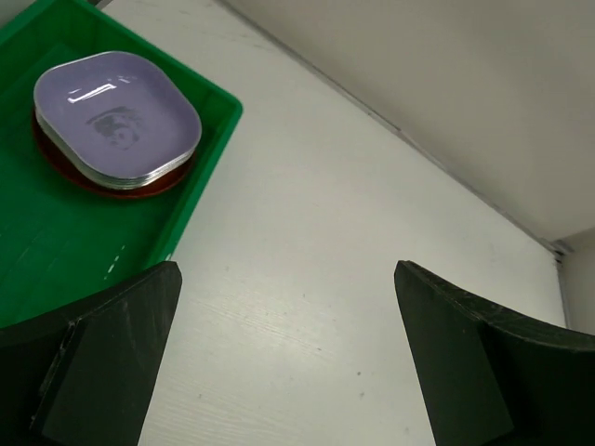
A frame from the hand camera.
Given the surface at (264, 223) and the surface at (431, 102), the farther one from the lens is the surface at (431, 102).
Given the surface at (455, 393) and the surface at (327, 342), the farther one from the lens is the surface at (327, 342).
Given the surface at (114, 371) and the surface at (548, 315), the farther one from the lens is the surface at (548, 315).
